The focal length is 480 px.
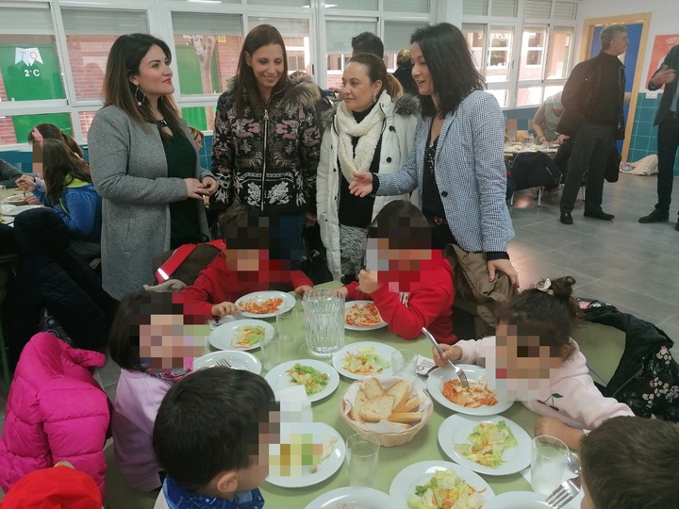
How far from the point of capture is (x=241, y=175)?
2.47m

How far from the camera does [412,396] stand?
129 cm

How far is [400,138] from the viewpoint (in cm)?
236

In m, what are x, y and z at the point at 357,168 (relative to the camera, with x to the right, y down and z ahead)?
(0.09, -0.43, 2.37)

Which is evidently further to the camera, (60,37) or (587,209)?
(587,209)

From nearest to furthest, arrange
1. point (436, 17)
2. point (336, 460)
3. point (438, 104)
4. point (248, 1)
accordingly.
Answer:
point (336, 460), point (438, 104), point (248, 1), point (436, 17)

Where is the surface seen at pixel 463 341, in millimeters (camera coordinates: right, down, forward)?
(413, 291, 1597)

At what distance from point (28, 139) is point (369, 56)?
381cm

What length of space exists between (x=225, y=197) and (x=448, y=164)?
1.23 m

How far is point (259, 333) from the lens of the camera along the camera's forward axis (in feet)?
5.66

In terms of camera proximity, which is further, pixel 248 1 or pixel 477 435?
pixel 248 1

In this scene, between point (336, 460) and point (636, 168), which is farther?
point (636, 168)

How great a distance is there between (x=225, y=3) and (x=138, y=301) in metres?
5.16

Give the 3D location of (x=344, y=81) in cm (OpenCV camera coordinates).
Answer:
(3, -84, 234)

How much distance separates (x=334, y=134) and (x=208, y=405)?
1756 millimetres

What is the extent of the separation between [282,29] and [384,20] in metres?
1.68

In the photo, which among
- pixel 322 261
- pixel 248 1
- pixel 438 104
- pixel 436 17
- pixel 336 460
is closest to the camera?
pixel 336 460

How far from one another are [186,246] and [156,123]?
62 cm

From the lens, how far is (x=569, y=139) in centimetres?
625

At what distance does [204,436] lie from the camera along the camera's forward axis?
0.90m

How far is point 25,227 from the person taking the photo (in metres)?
2.51

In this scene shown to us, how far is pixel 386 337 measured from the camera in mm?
1716

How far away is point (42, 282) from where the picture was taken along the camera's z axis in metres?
2.62
